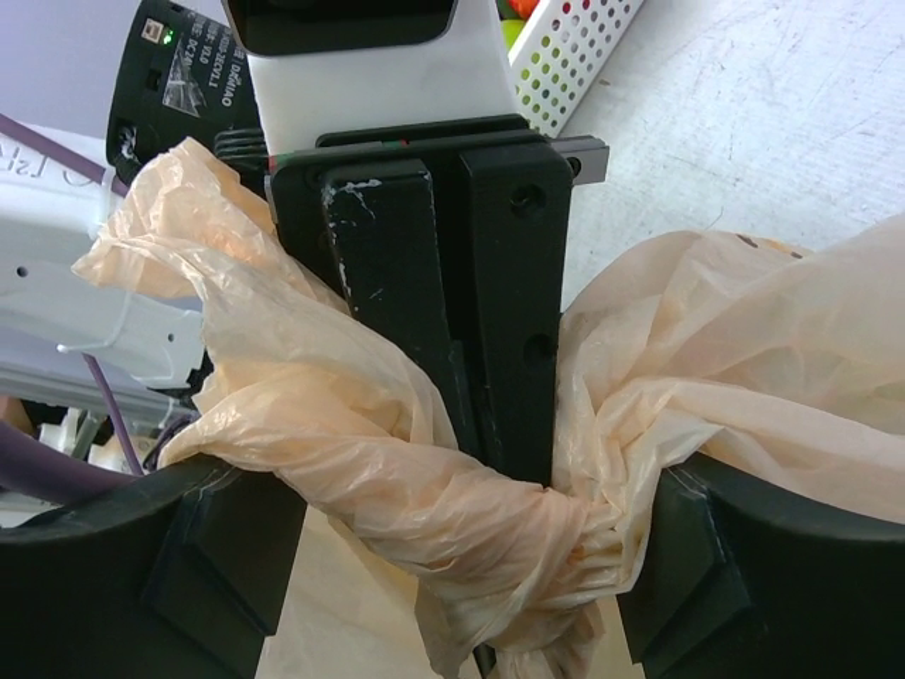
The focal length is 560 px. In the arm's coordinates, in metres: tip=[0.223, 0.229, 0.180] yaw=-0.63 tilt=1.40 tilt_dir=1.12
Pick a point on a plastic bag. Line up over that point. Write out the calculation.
Plastic bag: pixel (676, 321)
Going straight down, the gripper lands at: (716, 494)
Error right in the image ~ 0.062 m (measured parallel to the ground, though from here the point appears left of the landing spot)
Error up in the image ~ 0.009 m
Image right, in the arm's axes = (cos(yaw), sin(yaw)) = (cos(-0.63), sin(-0.63)) = (0.808, -0.589)
Image up, in the arm's axes = (-sin(yaw), cos(yaw)) = (0.589, 0.808)
Move = error right * image right + error up * image up = 0.062 * (0.808, -0.589) + 0.009 * (0.589, 0.808) = (0.055, -0.029) m
Goal = tip + move = (0.223, 0.229) + (0.055, -0.029) = (0.278, 0.200) m
Length of the move = sqrt(0.055**2 + (-0.029)**2) = 0.062 m
Lined up before moving (within 0.02 m)? 0.062 >= 0.02, so no
